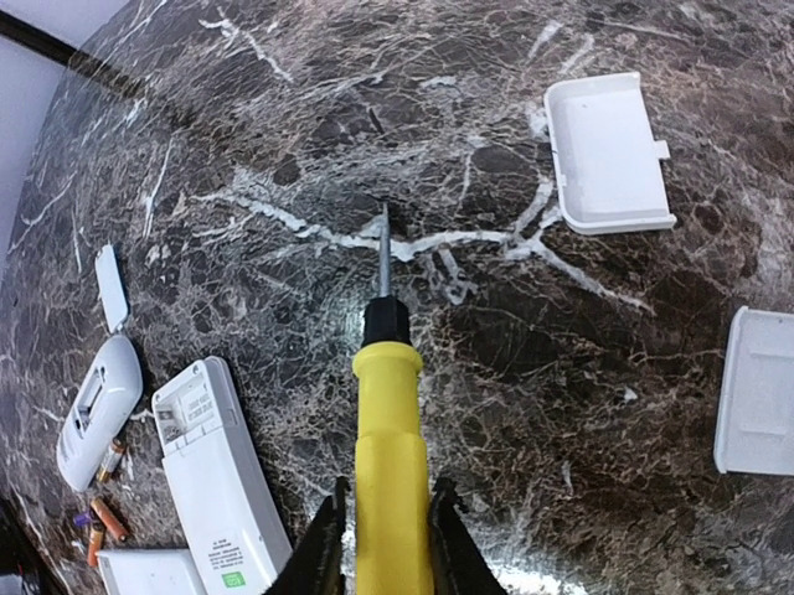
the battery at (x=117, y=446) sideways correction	16.7cm to the left
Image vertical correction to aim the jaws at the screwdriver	up
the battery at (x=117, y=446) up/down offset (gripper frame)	8.9cm down
